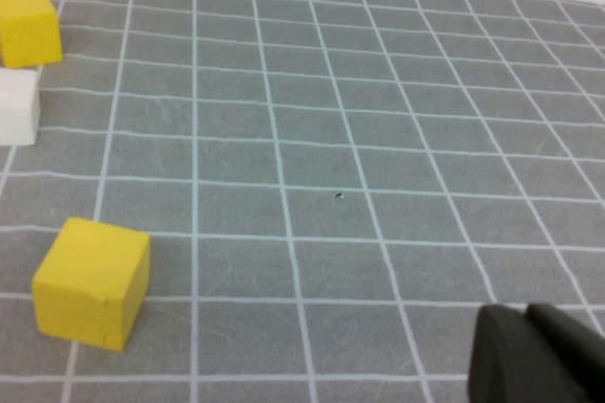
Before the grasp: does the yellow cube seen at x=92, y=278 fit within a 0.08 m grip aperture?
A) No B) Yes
B) Yes

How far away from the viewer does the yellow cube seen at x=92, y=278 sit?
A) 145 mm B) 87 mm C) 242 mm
C) 242 mm

